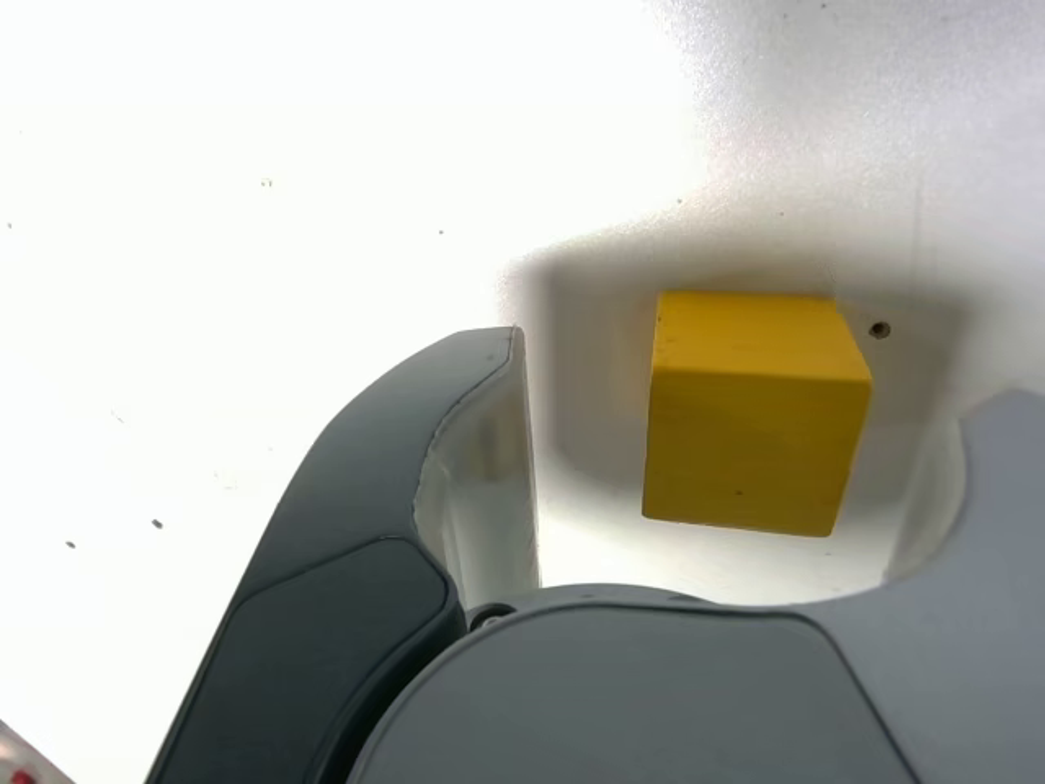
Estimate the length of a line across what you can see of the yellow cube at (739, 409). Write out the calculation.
True span: about 3.9 cm
Edge pixels: (648, 400), (865, 422)
Apparent span = sqrt((865 - 648)^2 + (422 - 400)^2) = 218 px
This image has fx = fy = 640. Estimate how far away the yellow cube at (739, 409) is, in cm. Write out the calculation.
Distance from the camera = focal length * true span / apparent span = 640 * 3.9 / 218 = 11.4 cm
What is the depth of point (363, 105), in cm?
15.0
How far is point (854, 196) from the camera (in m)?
0.14
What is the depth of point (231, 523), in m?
0.24
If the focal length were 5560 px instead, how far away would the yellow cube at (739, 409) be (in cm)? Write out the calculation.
Distance from the camera = focal length * true span / apparent span = 5560 * 3.9 / 218 = 99.5 cm
